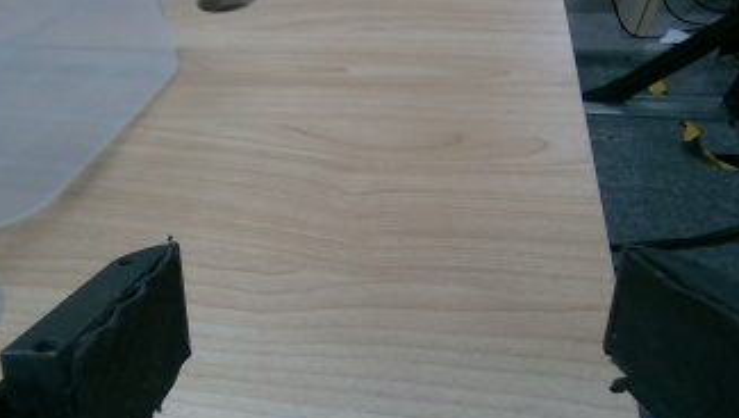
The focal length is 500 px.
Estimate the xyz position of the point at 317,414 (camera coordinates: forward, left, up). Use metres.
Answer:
(0.169, 0.018, -0.072)

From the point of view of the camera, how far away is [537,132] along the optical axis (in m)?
0.26

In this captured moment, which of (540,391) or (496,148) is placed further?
(496,148)

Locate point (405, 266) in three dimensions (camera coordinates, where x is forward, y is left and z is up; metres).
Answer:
(0.210, -0.015, -0.025)

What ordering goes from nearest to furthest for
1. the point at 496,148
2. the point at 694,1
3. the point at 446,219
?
the point at 446,219
the point at 496,148
the point at 694,1

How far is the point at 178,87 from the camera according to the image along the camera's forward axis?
31.5cm

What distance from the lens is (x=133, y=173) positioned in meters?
0.26

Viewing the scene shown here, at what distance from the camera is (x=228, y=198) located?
0.24m

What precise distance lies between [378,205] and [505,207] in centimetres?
5.8

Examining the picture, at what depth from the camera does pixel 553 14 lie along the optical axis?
1.132ft

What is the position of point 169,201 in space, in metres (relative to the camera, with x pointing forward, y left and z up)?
(0.246, 0.101, 0.004)

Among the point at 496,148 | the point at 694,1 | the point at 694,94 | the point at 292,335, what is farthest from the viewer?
the point at 694,1

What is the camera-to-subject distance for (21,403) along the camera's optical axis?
58 millimetres

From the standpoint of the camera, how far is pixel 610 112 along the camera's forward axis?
46.87 inches

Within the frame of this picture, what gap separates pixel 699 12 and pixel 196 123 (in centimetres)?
148.3

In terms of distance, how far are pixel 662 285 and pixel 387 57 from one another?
269mm

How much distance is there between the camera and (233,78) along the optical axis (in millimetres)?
318

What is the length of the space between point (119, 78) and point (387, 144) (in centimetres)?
15.3

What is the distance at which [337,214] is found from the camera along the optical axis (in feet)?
0.76

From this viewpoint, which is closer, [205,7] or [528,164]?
[528,164]

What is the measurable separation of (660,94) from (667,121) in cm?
9.6

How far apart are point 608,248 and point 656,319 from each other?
0.14 metres

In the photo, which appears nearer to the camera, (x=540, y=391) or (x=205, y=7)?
(x=540, y=391)
